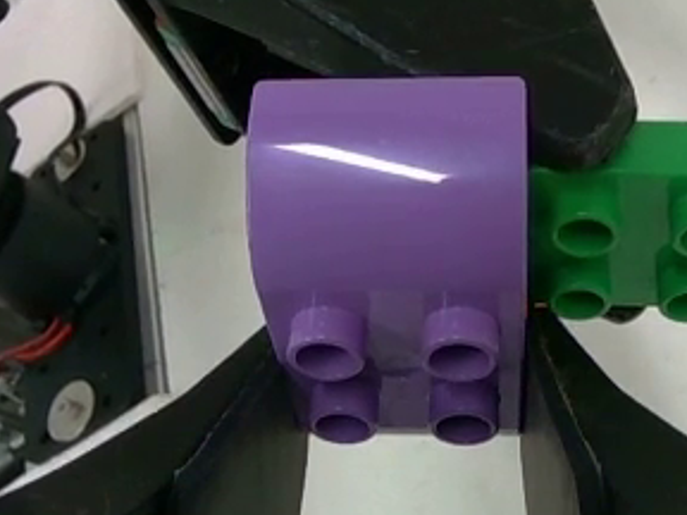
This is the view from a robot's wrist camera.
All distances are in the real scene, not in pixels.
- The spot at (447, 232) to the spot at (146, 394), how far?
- Somewhere around 36.0 cm.
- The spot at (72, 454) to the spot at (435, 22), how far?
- Somewhere around 38.0 cm.
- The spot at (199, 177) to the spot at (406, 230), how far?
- Somewhere around 40.9 cm.
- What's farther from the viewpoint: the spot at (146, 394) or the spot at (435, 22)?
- That's the spot at (146, 394).
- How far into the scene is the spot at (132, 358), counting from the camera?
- About 46.2 cm from the camera.
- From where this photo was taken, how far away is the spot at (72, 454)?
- Looks like 46.1 cm.
